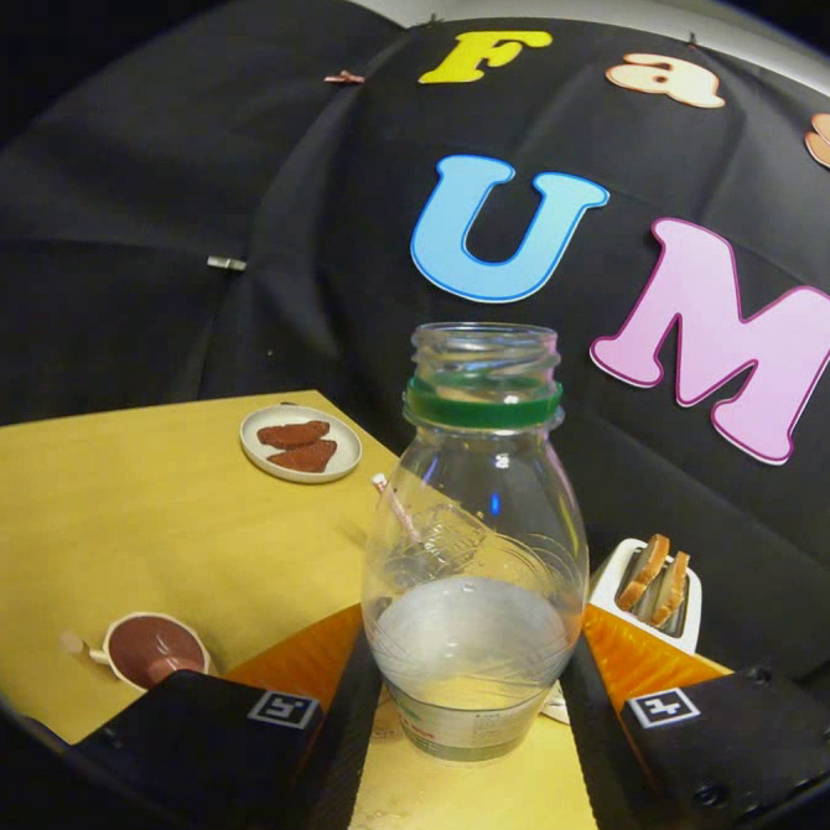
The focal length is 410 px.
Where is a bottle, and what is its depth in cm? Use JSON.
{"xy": [478, 560], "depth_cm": 8.4}
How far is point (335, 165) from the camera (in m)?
0.770
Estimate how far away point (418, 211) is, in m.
0.686
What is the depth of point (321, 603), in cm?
37.1
